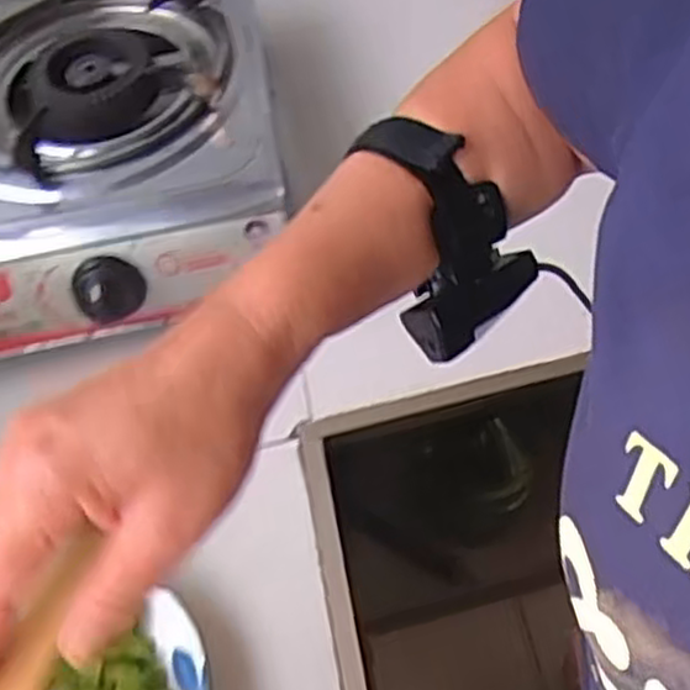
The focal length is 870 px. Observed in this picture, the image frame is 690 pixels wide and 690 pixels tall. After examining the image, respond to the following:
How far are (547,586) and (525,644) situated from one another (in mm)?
78

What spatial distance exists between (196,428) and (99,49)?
55.1cm

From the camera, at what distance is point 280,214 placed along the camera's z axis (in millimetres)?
646

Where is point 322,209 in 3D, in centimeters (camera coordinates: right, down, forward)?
(-0.9, -5.7, 36.1)

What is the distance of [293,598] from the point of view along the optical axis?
23.29 inches

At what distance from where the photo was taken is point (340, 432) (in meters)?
0.65

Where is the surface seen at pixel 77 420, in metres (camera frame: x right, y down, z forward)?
(-0.089, 0.024, 0.318)

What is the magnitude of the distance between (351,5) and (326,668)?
2.258ft

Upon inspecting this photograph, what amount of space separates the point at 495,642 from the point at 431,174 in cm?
96.6

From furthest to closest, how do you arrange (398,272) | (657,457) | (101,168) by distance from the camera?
1. (101,168)
2. (398,272)
3. (657,457)

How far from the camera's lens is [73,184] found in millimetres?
667

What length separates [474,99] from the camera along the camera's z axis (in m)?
0.38

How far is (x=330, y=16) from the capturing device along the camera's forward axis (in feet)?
3.09

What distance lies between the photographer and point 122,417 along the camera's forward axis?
0.32 metres

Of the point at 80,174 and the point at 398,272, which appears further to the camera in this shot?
the point at 80,174

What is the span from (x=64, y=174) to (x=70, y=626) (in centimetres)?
43.1

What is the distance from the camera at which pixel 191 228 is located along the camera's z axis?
2.134ft

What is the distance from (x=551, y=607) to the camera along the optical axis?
119.4 cm

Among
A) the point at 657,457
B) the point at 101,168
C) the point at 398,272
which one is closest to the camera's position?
the point at 657,457

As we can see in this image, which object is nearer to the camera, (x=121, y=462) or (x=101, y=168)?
(x=121, y=462)

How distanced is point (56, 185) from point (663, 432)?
553 millimetres

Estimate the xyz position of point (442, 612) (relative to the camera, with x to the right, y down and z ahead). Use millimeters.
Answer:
(135, 352, 1201)
